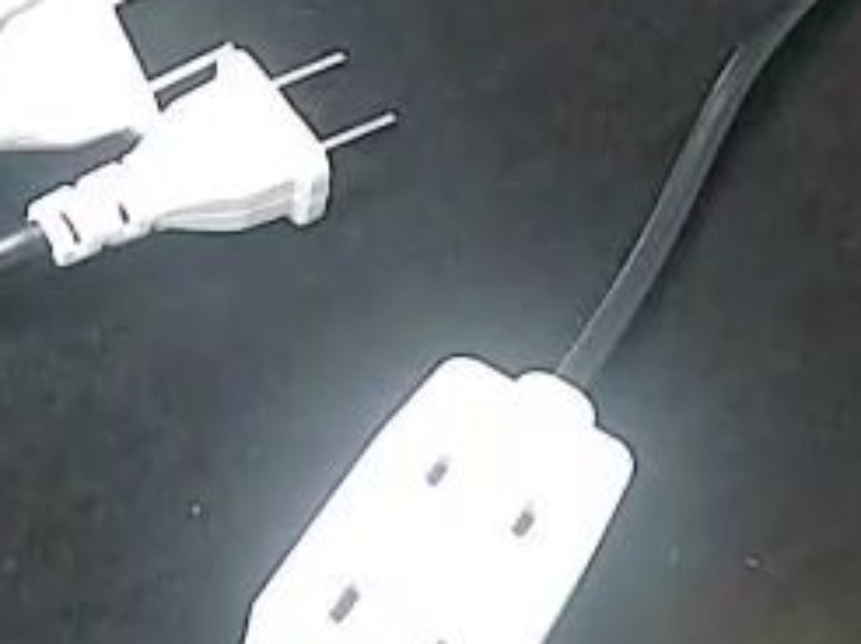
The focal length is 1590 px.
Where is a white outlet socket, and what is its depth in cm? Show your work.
Pixel: (442, 565)
Opposite edges: (329, 496), (551, 629)
Span in the image = sqrt((551 - 329)**2 + (629 - 496)**2) = 259 px
Actual span ~ 3.0 cm
Distance = focal length * actual span / span in the image = 1590 * 3.0 / 259 = 18.4 cm
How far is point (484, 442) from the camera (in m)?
0.189
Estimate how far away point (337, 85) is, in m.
0.238
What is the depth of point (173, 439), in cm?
20.7
